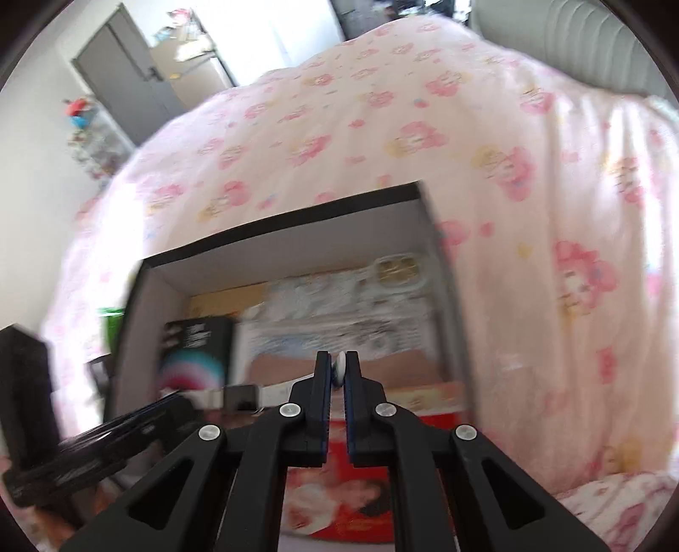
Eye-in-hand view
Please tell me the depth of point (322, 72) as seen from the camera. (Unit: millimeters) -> 600 mm.
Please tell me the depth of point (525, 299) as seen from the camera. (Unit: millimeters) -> 183 mm.
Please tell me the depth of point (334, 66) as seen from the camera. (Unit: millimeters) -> 606 mm.
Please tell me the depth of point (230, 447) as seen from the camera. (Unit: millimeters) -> 62 mm.
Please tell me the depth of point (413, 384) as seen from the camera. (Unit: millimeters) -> 156 mm.
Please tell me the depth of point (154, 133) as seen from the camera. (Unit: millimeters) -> 1792 mm.
